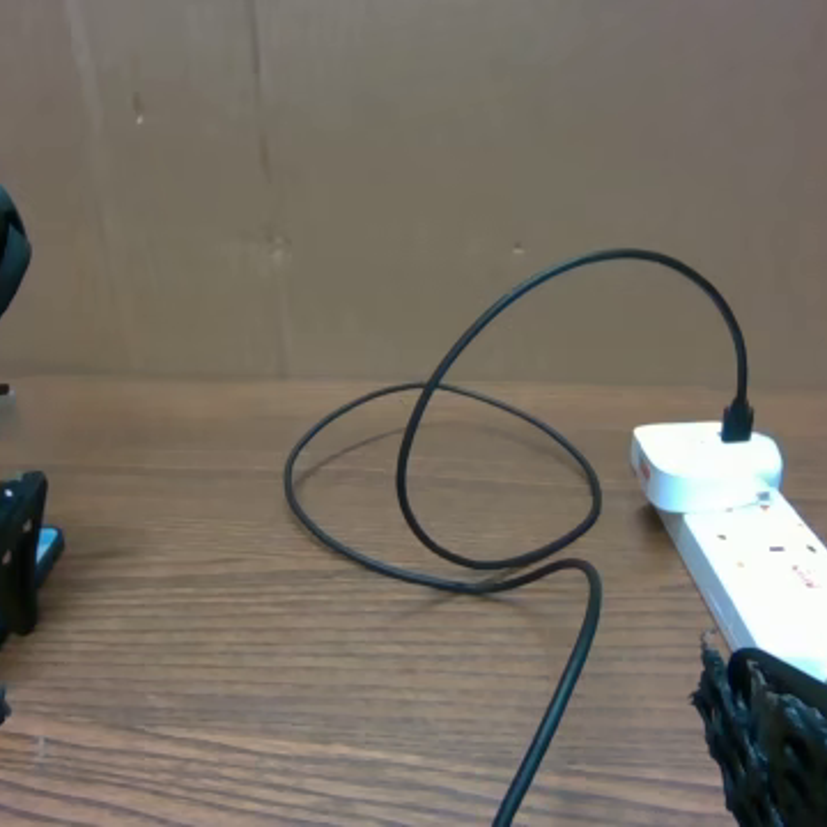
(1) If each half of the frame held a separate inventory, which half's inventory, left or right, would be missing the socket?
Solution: Left
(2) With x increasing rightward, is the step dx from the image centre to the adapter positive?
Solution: Yes
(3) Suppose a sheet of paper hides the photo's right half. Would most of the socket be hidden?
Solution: Yes
